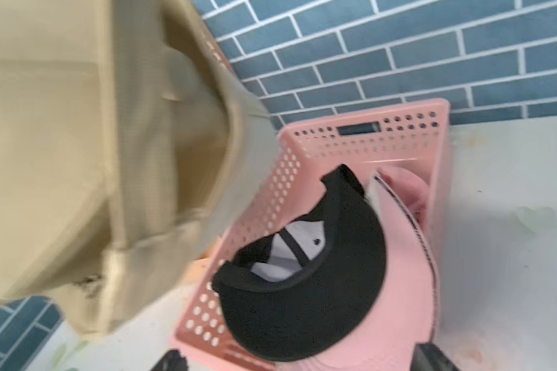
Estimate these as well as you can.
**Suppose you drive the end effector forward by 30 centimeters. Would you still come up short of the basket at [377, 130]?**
yes

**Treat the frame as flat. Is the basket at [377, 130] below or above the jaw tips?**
In the frame, the basket at [377, 130] is above the jaw tips.

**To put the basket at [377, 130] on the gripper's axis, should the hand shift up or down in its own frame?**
Move down.

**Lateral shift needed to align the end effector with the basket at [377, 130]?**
For the basket at [377, 130]: 123 millimeters right.

